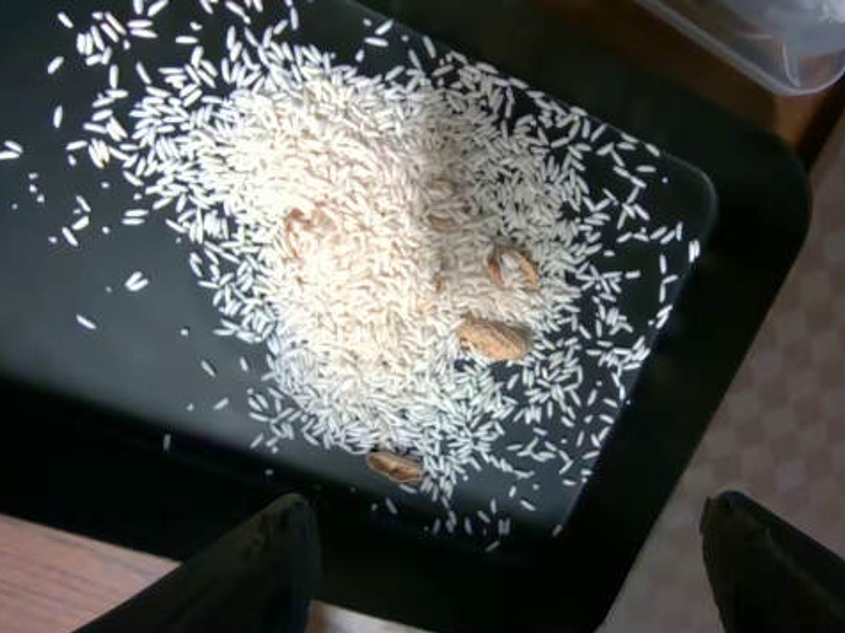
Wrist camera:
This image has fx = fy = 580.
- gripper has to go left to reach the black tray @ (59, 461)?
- yes
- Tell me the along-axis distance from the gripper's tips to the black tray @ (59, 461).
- 7.3 centimetres
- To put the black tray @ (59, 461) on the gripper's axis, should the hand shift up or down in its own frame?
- down
